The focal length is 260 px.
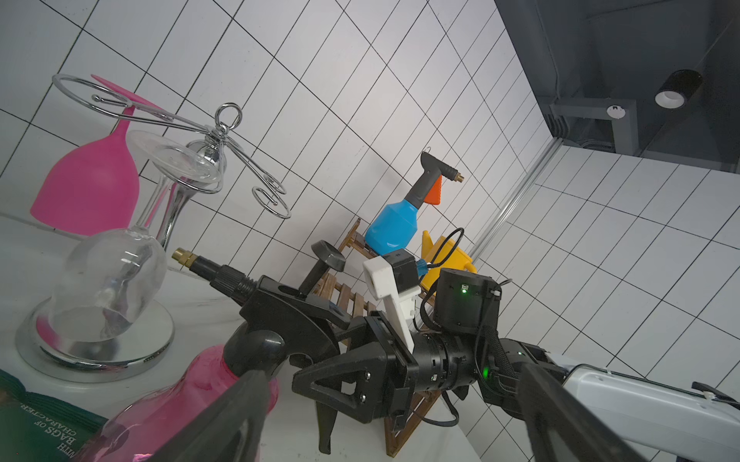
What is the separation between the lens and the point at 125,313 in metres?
0.261

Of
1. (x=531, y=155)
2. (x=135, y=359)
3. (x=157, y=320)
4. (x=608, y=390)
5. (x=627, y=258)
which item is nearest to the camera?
(x=608, y=390)

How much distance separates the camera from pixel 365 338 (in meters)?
0.251

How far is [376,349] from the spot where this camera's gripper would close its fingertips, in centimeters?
12.9

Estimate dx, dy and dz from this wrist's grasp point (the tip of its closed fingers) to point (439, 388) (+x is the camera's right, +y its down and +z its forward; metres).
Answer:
(0.053, 0.083, 0.139)

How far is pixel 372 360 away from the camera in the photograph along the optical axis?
20.7 centimetres

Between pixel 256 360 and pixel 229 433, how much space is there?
0.530 feet

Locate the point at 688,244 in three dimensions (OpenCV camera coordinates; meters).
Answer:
(0.729, 0.029, 0.613)

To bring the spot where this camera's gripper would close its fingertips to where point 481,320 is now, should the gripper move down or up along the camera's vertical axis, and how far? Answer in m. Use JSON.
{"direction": "down", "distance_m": 0.028}

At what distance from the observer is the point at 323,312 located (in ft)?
0.776

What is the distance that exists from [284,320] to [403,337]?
103 mm

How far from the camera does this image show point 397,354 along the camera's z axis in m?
0.217

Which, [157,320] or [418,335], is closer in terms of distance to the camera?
[418,335]

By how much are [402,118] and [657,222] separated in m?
0.701

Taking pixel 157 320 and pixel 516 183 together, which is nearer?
pixel 157 320

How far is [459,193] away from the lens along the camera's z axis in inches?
33.42

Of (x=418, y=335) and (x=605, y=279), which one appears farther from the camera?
(x=605, y=279)

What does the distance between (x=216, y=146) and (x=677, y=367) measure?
947 mm

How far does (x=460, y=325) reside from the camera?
246 mm

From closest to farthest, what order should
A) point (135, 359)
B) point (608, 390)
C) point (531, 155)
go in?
point (608, 390)
point (135, 359)
point (531, 155)

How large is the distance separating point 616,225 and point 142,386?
3.471 ft

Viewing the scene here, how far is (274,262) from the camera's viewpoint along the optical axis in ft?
2.127

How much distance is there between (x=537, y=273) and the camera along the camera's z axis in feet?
2.687

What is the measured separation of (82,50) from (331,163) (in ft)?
1.324

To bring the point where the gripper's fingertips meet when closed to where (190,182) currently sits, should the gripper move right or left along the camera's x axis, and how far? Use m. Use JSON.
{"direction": "left", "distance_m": 0.171}

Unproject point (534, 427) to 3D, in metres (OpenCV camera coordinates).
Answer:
(0.049, 0.059, 0.083)

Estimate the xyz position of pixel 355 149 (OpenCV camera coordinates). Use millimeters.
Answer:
(-63, -189, 639)
